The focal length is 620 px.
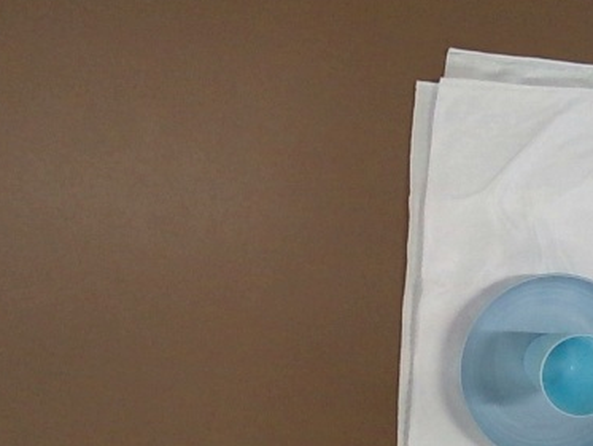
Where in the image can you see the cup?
[582, 371]

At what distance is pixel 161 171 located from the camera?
65.1 centimetres

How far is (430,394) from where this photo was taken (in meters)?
0.62

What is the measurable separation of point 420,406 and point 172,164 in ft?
1.18

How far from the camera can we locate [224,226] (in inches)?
25.40

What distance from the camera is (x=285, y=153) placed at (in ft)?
2.12

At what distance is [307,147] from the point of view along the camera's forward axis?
64.4 cm

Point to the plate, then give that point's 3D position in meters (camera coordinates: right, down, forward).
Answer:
(504, 386), at (0.216, 0.169, 0.613)

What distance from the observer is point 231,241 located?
25.36 inches

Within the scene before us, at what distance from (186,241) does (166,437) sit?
20.5 centimetres

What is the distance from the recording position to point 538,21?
635 mm

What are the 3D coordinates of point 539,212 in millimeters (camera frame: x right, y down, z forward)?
(252, -11, 625)

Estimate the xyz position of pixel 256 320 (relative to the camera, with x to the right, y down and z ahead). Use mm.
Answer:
(-41, 102, 638)

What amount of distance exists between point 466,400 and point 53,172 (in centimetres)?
48.5

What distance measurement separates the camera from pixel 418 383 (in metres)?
0.62

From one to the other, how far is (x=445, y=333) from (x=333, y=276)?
13.2 centimetres
